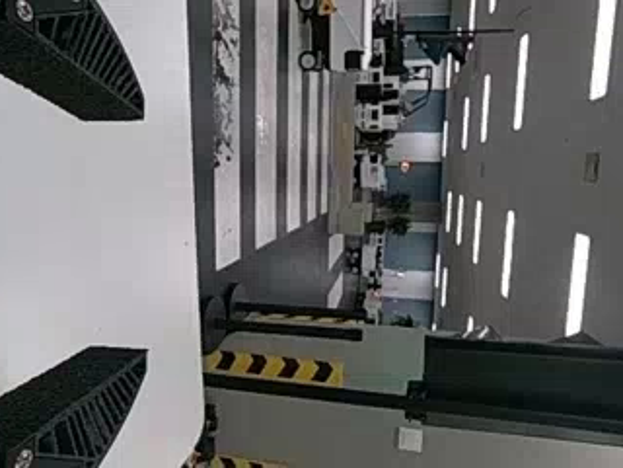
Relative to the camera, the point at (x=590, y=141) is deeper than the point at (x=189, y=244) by 10.2 ft.
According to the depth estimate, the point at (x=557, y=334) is 13.8 ft from the camera.
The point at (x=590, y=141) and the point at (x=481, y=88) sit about 17.5 ft from each other.
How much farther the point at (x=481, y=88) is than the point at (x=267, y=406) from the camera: 20.0 ft.
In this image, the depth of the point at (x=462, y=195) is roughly 33.7 ft.
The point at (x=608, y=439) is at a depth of 4.7 ft.
